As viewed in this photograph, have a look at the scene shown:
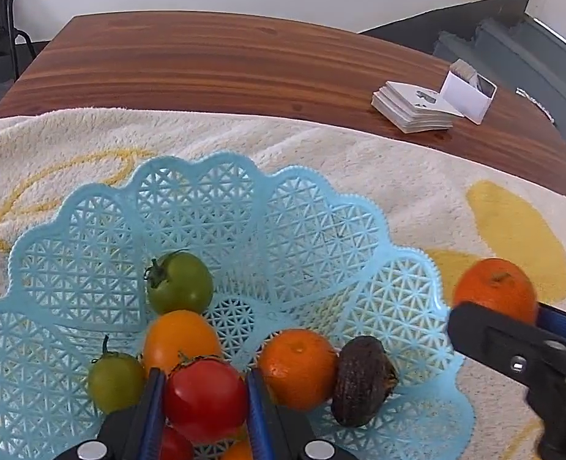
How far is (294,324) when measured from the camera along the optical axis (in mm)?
203

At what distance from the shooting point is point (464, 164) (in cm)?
37.9

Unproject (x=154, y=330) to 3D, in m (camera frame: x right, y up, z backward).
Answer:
(-0.054, -0.042, -0.149)

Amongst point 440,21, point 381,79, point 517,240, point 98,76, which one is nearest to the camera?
point 517,240

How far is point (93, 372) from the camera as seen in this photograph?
0.137 metres

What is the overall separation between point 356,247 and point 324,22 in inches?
71.21

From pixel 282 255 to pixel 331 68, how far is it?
0.350 meters

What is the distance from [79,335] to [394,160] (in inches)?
11.63

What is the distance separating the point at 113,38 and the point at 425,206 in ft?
1.453

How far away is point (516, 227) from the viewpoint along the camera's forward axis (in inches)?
13.08

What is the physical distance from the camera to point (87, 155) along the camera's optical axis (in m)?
0.260

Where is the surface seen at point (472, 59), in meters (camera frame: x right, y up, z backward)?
(0.944, 0.830, -1.514)

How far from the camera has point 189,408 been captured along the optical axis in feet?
0.316

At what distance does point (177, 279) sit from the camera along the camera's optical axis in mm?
171

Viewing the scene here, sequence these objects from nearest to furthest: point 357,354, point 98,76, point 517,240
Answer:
point 357,354 < point 517,240 < point 98,76

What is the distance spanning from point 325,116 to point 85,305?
29.5 centimetres

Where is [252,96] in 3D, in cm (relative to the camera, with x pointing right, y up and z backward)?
(-2.6, 13.8, -37.0)

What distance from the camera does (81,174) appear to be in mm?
247

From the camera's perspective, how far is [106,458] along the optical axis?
6.1cm

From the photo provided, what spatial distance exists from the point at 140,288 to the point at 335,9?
185.7 cm

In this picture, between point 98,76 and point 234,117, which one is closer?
point 234,117

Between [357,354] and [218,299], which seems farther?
[218,299]

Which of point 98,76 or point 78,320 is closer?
point 78,320
